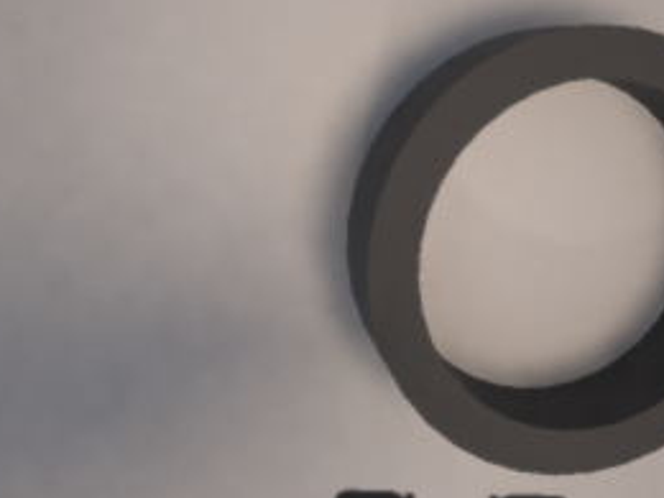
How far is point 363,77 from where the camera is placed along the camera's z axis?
0.583 feet

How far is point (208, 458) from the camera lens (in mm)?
193

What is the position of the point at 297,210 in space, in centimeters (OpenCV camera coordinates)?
(-0.7, -0.8, 18.3)

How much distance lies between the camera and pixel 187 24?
0.558 ft

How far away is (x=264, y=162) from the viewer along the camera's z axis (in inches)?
7.04

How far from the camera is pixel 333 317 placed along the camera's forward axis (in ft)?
0.622

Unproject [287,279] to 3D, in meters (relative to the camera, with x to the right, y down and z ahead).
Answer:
(-0.010, 0.007, 0.186)

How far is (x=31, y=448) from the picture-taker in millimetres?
186

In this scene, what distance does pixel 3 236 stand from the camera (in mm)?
175

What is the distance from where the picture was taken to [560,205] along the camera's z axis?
19.2 centimetres

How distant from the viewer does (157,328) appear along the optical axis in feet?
0.604
